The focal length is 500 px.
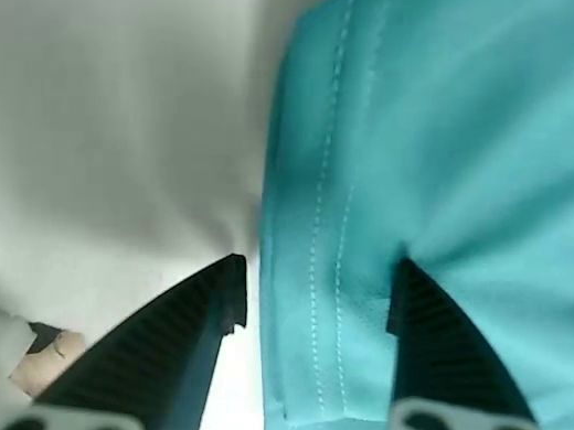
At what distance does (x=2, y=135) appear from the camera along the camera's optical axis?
10.7 cm

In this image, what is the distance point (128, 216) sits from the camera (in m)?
0.116

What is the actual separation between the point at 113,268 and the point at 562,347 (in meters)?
0.120

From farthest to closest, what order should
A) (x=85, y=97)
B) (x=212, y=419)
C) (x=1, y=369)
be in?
1. (x=212, y=419)
2. (x=1, y=369)
3. (x=85, y=97)

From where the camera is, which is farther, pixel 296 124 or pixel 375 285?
pixel 375 285

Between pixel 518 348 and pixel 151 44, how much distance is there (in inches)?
4.78

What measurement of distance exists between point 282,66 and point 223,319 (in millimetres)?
61

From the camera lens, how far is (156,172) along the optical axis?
0.109 metres

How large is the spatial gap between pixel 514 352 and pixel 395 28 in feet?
0.314

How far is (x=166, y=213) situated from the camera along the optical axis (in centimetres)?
11.5

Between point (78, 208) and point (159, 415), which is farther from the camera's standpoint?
point (78, 208)

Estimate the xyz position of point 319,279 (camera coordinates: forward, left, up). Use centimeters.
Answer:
(12.8, -0.8, -1.6)

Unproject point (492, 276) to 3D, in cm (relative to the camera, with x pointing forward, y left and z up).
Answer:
(12.7, -5.1, -1.5)

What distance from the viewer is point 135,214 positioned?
0.116 metres

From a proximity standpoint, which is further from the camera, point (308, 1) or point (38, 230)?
point (38, 230)

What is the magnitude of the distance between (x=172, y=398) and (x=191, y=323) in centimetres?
2.0

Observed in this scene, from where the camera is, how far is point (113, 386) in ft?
0.282

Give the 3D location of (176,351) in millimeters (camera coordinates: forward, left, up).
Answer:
(95, 21, -26)

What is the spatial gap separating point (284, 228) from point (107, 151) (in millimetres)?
44

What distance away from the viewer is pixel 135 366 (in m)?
0.090

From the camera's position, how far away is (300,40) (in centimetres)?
9.4

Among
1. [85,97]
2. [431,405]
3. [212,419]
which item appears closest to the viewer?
[431,405]

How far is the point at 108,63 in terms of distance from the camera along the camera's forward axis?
97 millimetres
